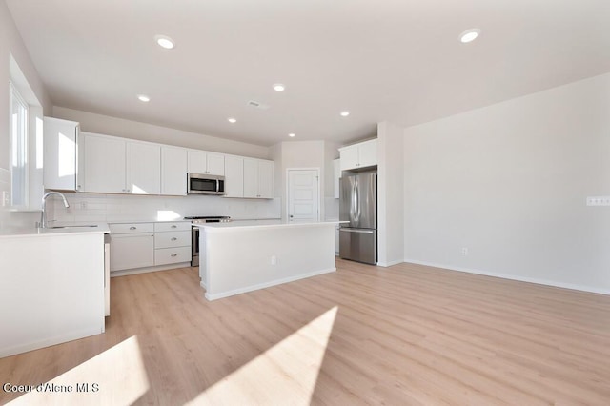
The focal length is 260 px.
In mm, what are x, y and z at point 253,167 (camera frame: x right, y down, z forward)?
(-1165, -802, 5766)

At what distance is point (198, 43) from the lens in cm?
240

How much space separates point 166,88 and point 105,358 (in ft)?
9.83

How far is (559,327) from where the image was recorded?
7.43ft

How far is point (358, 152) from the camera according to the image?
5168 millimetres

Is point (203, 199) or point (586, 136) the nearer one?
point (586, 136)

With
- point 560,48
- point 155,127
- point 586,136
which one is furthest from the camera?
point 155,127

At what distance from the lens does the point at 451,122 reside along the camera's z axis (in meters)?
4.41

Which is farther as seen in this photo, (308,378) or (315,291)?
(315,291)

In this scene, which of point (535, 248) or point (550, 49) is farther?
point (535, 248)

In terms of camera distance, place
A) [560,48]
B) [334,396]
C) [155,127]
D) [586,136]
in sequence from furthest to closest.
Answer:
[155,127] → [586,136] → [560,48] → [334,396]

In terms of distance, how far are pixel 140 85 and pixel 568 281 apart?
6.02 metres

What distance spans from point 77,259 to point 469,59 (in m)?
4.08

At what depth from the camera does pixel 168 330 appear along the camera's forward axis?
7.30 ft

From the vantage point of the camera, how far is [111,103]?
3793 mm

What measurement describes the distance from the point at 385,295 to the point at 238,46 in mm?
3146

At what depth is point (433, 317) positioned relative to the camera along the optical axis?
2.48 metres

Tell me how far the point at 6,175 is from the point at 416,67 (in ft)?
12.7

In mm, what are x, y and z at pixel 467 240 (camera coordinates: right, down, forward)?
(2681, 621, 4242)

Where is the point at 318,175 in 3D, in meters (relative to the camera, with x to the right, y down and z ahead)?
(0.31, -0.62, 5.84)

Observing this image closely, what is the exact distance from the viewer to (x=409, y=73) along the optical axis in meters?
2.96

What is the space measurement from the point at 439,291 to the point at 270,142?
452cm

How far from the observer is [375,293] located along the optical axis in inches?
127
